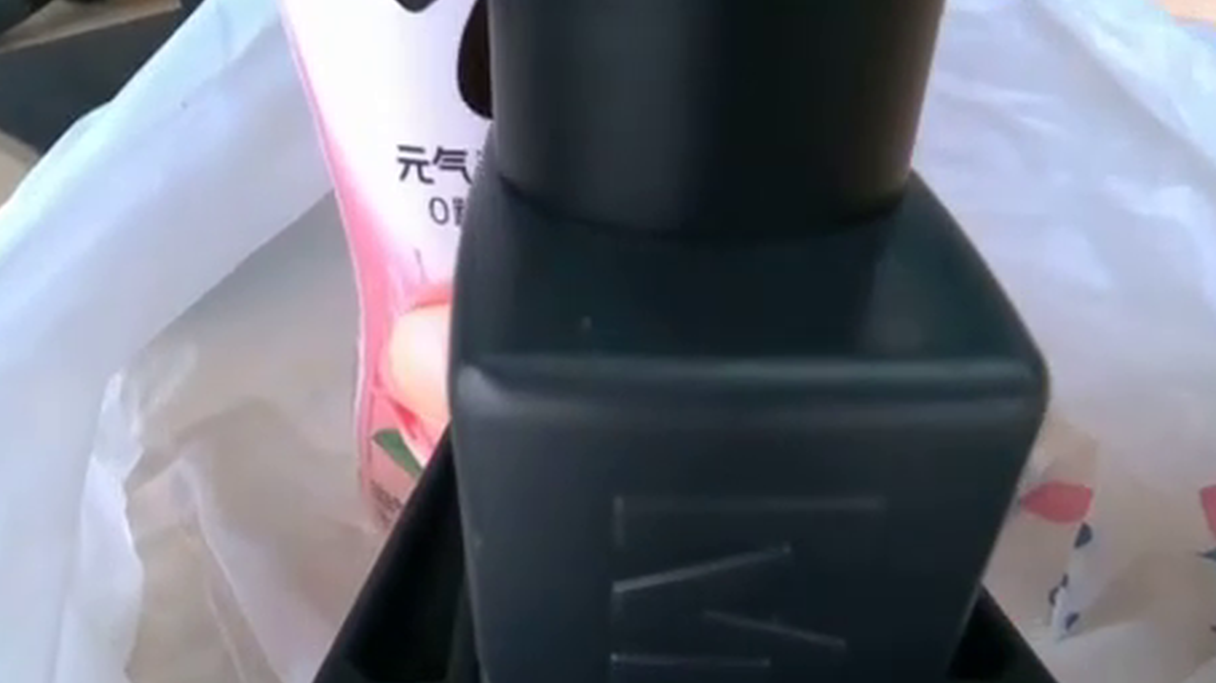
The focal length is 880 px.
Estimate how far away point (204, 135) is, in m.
0.154
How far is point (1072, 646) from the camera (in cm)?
17.6
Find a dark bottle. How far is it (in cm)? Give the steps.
Location: (748, 365)
Opposite edges: (453, 403), (1043, 403)
Apparent span = 1043 - 453 = 590 px
Physical span ≈ 3.3 cm
Distance = focal length · physical span / apparent span = 880 · 3.3 / 590 = 4.9 cm
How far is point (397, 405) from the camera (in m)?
0.155
